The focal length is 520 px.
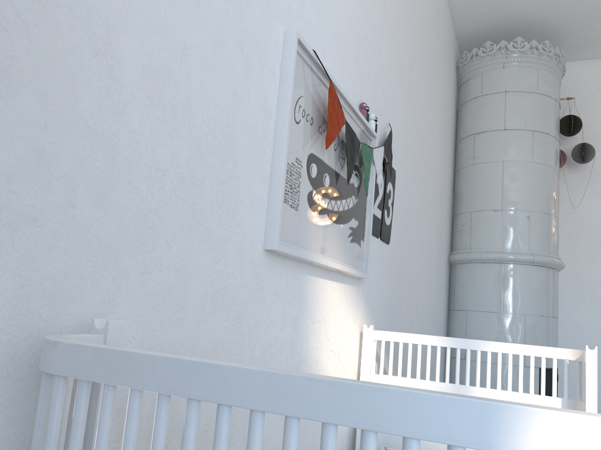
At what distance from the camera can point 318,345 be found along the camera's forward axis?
1.38 meters

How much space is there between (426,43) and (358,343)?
177 cm

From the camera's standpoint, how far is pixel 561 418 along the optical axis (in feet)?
1.08

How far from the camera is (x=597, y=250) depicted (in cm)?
373

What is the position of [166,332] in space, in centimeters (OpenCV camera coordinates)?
(-20, 16, 80)

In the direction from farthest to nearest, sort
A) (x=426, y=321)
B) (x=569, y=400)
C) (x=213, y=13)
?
(x=426, y=321), (x=569, y=400), (x=213, y=13)

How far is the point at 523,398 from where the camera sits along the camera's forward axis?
5.14ft

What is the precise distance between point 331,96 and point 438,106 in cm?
201

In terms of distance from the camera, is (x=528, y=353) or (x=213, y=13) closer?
(x=213, y=13)

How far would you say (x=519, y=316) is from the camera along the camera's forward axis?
3252 millimetres

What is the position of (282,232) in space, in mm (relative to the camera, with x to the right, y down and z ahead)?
(-39, 7, 1107)

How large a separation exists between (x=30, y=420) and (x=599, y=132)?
167 inches

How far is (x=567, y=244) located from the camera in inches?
150

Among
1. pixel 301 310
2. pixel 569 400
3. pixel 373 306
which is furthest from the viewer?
pixel 373 306

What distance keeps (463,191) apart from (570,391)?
5.22ft

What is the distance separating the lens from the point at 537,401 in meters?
1.55

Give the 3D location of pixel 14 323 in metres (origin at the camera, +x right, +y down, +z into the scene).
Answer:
(-0.31, 0.10, 0.56)

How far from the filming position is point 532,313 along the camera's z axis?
128 inches

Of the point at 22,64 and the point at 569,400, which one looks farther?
the point at 569,400

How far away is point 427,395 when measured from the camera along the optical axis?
36 cm

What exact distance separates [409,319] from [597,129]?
2491mm

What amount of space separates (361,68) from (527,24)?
8.16 ft

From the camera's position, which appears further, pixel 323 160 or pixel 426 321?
pixel 426 321
